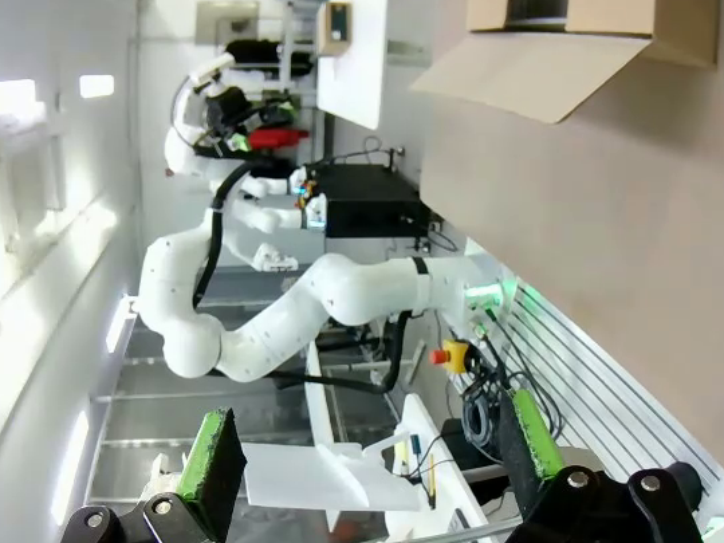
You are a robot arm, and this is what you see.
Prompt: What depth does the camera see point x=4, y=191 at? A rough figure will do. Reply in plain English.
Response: Depth: 8 ft.

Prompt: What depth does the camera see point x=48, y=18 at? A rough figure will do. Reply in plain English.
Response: Depth: 9 ft.

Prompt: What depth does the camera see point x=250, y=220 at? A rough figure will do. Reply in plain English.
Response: Depth: 10 ft.

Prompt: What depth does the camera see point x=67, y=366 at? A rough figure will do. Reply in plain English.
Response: Depth: 10 ft.

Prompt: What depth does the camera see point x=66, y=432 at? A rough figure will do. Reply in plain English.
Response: Depth: 9 ft.

